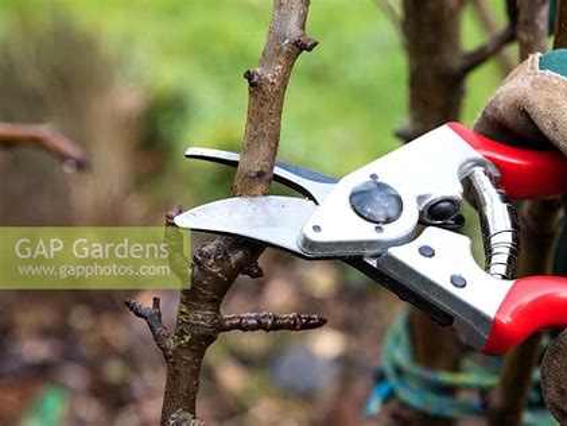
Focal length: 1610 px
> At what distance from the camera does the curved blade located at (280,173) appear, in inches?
It's about 24.0 inches away.
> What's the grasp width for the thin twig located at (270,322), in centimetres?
That'd be about 0.6 centimetres.
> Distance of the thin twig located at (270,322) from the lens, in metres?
Depth: 0.562 metres.
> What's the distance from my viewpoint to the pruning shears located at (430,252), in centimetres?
Approximately 57.7 centimetres.
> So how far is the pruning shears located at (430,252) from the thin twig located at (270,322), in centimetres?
approx 6.4 centimetres
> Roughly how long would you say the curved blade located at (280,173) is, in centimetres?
It measures roughly 5.7 centimetres.
